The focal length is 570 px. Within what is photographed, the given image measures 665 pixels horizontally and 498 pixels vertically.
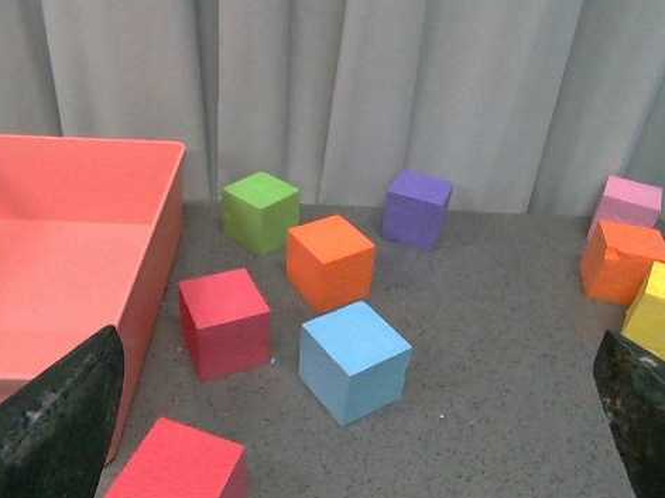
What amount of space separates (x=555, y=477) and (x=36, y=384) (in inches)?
16.44

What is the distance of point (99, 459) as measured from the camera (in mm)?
89

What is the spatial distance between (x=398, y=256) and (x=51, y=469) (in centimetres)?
57.4

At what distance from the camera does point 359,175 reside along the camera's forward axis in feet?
2.255

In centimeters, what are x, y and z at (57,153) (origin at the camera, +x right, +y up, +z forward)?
(-29.5, 10.3, 58.7)

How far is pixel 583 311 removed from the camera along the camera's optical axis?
583 millimetres

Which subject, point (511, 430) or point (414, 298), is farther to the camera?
point (414, 298)

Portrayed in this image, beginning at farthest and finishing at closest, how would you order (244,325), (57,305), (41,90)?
(41,90)
(57,305)
(244,325)

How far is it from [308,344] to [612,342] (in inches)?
13.81

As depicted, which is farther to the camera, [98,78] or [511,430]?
[98,78]

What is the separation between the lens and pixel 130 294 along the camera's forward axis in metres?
0.384

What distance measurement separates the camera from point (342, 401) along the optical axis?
16.42 inches

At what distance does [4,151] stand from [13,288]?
15.8 cm

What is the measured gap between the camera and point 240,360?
0.461 m

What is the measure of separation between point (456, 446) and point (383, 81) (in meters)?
0.384

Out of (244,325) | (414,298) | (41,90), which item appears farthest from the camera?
(41,90)

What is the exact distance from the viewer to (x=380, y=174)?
68.6 centimetres

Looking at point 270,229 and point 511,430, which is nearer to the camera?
point 511,430

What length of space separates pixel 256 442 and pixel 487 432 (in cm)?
17.8

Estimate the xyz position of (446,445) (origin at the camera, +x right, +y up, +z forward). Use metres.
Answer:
(0.085, -0.147, 0.427)

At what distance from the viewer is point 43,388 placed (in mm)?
77

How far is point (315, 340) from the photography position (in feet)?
1.396

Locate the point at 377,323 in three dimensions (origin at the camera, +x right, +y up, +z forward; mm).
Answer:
(35, -58, 444)
